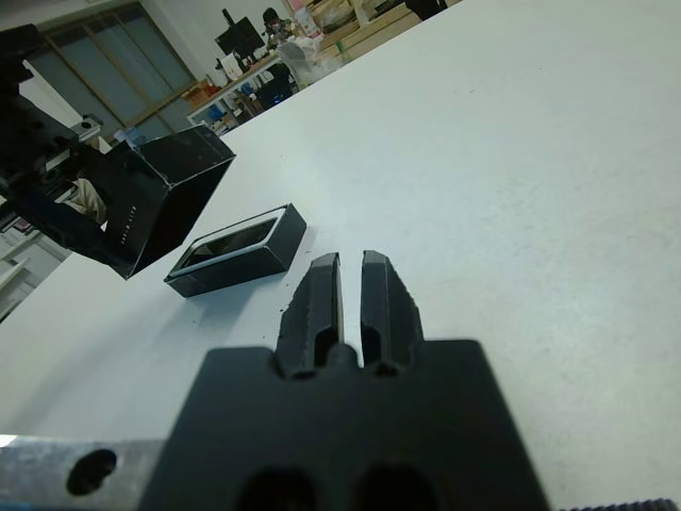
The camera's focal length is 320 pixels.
> Is the surface at column 69, row 94 out past 60 inches from the camera?
(A) Yes
(B) No
A
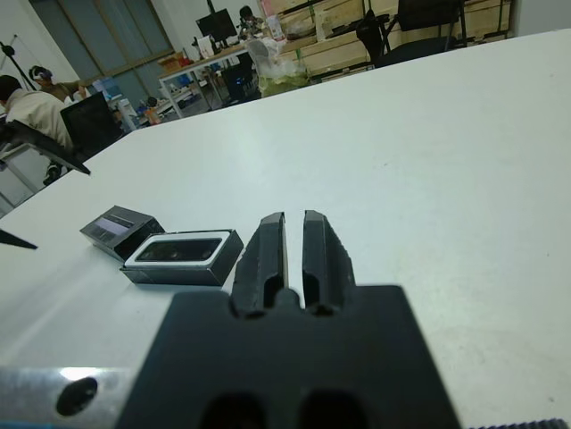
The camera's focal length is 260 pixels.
> Is the surface at column 485, row 59 out past 9.5 inches from the camera?
(A) Yes
(B) No
A
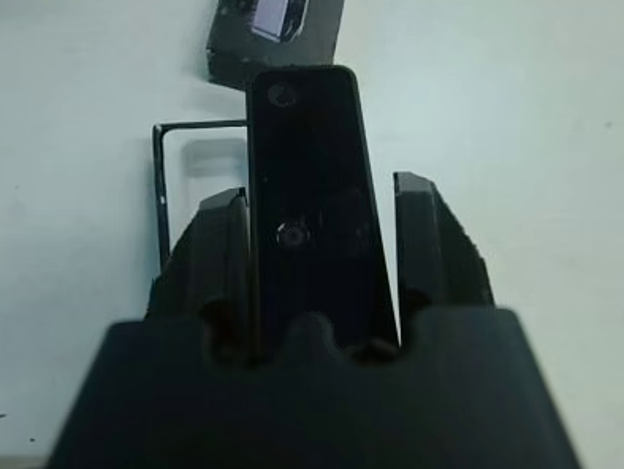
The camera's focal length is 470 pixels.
> Is the surface at column 395, row 163 out past 21 inches from the camera?
(A) Yes
(B) No
B
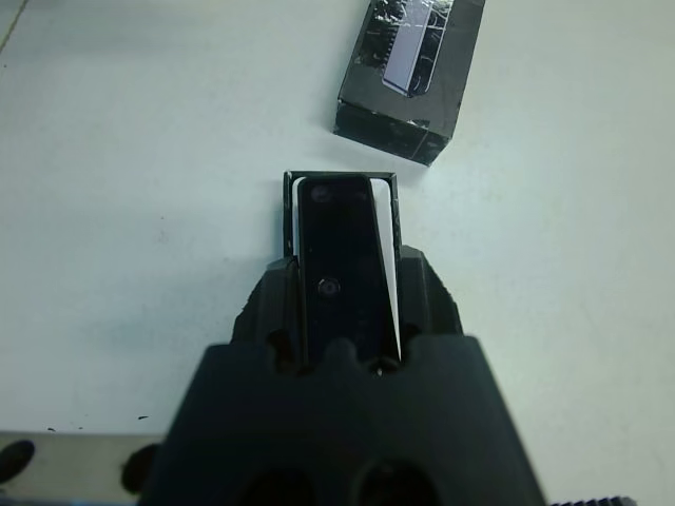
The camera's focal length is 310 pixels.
> Is the surface at column 77, row 193 out past 10 inches from the camera?
(A) Yes
(B) No
B
